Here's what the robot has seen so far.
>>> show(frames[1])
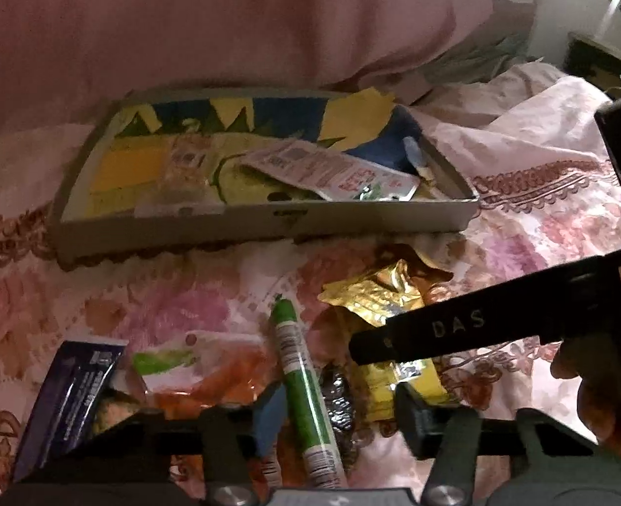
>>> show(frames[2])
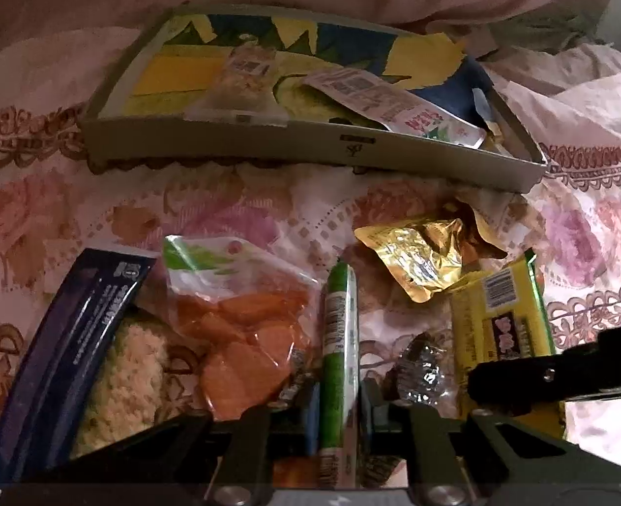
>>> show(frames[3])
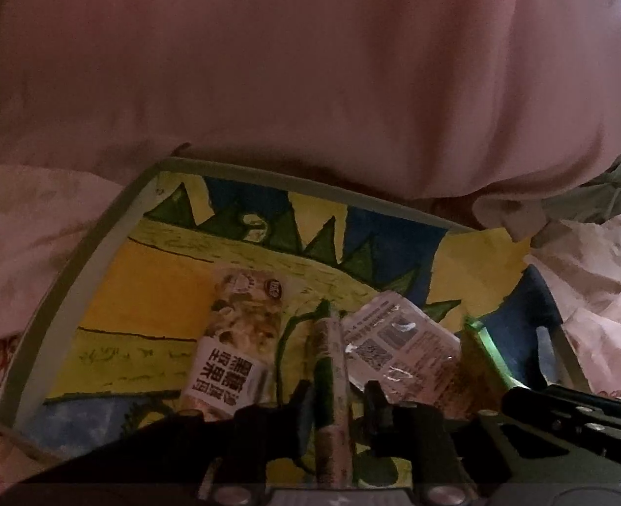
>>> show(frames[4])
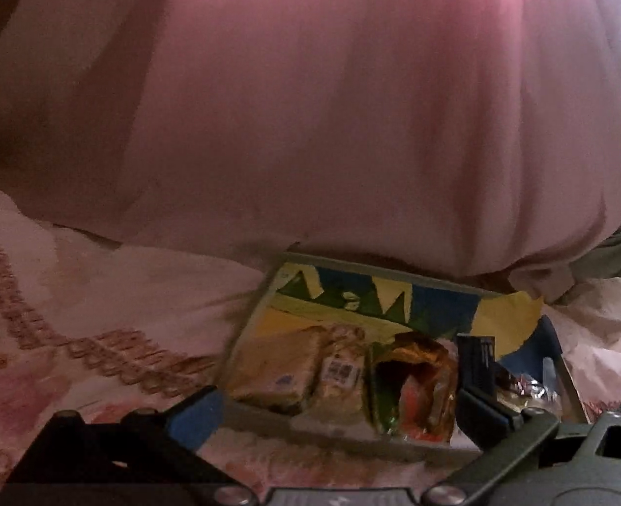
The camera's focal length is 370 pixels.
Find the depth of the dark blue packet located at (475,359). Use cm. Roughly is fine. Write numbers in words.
Thirty-three centimetres
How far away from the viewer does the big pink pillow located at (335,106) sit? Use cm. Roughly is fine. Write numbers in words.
Fifty-six centimetres
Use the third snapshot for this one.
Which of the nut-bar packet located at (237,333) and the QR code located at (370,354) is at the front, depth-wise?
The nut-bar packet
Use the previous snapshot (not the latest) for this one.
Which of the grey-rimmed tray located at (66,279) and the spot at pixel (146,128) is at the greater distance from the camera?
The spot at pixel (146,128)
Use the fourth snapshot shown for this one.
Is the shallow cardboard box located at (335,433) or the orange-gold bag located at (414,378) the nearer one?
The shallow cardboard box
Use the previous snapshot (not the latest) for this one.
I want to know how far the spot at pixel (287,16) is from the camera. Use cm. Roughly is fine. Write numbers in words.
Thirty-six centimetres
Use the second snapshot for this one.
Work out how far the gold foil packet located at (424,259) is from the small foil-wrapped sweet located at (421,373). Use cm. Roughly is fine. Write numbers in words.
Eight centimetres
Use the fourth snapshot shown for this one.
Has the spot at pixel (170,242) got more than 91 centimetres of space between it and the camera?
No
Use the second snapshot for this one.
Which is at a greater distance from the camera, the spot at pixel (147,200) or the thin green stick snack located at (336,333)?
The spot at pixel (147,200)
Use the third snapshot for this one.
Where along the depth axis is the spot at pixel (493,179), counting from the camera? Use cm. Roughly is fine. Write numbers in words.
Forty-one centimetres
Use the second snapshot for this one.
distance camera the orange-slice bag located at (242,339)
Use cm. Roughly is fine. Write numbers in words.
Fifteen centimetres
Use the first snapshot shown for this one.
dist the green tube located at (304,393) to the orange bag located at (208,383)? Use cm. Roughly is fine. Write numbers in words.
Five centimetres
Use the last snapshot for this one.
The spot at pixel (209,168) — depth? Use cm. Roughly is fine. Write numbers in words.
Fifty-nine centimetres
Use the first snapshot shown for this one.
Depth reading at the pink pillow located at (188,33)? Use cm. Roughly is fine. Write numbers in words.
Forty-six centimetres
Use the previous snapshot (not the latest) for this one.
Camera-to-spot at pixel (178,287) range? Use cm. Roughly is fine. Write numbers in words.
Twenty-three centimetres
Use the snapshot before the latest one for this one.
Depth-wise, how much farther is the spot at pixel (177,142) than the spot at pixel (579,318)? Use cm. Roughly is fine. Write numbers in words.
Twelve centimetres
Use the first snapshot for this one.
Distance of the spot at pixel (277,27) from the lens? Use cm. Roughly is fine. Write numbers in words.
Forty-eight centimetres
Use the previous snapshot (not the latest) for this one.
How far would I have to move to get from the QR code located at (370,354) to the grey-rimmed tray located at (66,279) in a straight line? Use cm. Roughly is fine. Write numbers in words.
Nineteen centimetres
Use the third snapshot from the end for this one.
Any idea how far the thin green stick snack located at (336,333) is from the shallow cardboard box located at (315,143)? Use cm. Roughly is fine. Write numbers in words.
Thirteen centimetres
